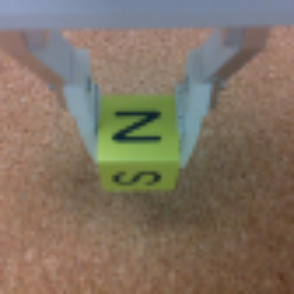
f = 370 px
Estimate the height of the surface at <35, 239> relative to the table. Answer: 0.0cm
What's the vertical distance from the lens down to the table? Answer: 23.2cm
